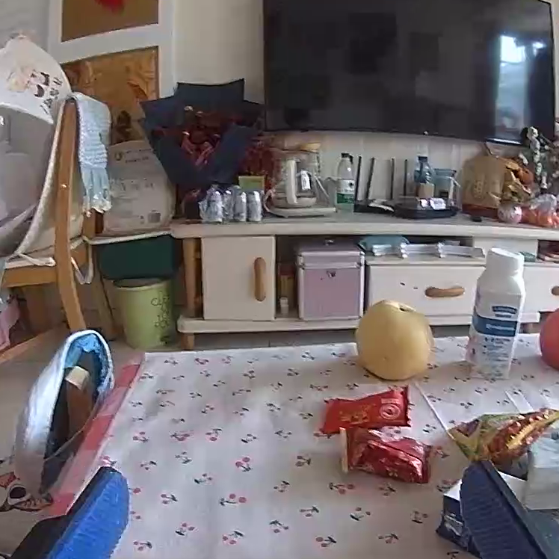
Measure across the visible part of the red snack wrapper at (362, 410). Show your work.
True span ~ 7.2 cm
Endpoints: (325, 415), (408, 405)
Span in pixels = sqrt((408 - 325)**2 + (415 - 405)**2) = 84 px
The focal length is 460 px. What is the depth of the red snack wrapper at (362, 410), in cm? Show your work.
Distance = focal length * true span / span in pixels = 460 * 7.2 / 84 = 39.4 cm
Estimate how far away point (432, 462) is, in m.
0.34
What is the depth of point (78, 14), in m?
1.32
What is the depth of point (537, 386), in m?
0.44
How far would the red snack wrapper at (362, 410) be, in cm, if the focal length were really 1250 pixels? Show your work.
Distance = focal length * true span / span in pixels = 1250 * 7.2 / 84 = 107.1 cm
